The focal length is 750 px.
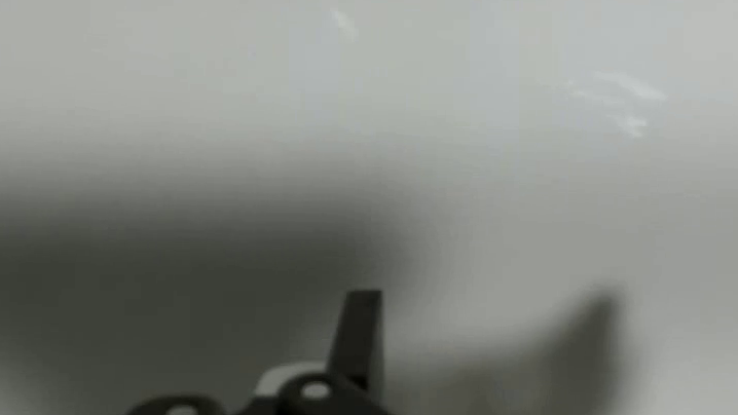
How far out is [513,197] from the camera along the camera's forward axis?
0.706 feet

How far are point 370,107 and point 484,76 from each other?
32 mm

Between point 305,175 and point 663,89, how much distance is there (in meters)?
0.102

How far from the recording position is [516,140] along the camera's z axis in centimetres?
20.9

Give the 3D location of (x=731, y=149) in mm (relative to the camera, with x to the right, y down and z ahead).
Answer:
(104, -17, 208)

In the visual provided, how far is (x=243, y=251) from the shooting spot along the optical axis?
0.731 ft

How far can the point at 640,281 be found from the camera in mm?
223

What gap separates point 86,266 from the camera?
0.225 meters

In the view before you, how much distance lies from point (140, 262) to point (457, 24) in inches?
4.42

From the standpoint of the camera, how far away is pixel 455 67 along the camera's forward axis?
0.667 ft

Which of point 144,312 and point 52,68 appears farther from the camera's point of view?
point 144,312

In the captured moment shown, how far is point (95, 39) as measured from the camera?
0.204 metres

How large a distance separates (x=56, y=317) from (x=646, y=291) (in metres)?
0.176

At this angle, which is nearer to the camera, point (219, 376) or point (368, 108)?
point (368, 108)

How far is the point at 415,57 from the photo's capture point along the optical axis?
0.203 meters

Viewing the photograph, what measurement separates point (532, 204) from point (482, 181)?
17 mm

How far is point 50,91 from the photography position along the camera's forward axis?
209mm

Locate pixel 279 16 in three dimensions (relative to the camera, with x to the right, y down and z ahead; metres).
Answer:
(-0.023, -0.049, 0.201)

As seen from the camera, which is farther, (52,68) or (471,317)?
(471,317)

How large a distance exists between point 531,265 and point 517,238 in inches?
0.40

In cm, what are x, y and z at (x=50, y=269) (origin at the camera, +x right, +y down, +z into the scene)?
(-9.0, 1.8, 22.6)
